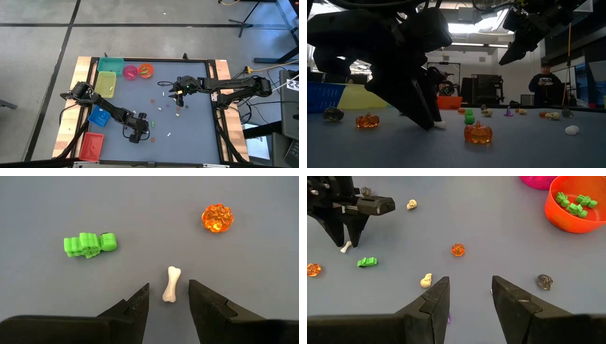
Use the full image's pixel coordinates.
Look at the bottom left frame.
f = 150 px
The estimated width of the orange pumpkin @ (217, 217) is 0.9 in.
